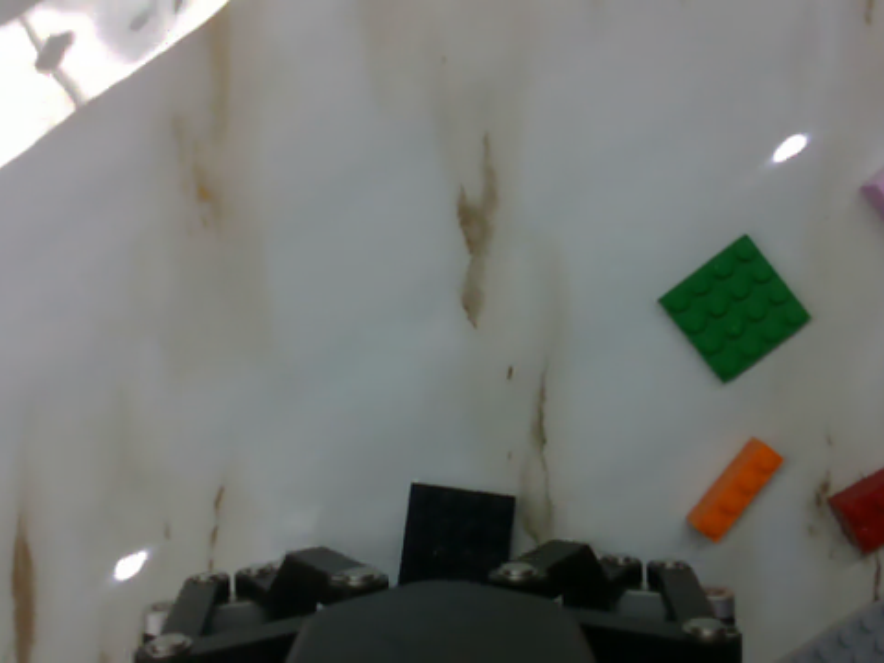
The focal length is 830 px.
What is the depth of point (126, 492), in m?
0.25
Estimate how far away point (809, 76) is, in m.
0.25
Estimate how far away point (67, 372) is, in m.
0.25
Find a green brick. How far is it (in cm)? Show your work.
Position in the image: (735, 308)
Opposite edges: (690, 344), (777, 276)
Size in pixels = sqrt((777 - 690)**2 + (344 - 276)**2) = 110 px
Physical size ~ 3.2 cm
Distance = focal length * physical size / size in pixels = 830 * 3.2 / 110 = 24.1 cm
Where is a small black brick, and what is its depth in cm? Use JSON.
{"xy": [457, 531], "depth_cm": 24.6}
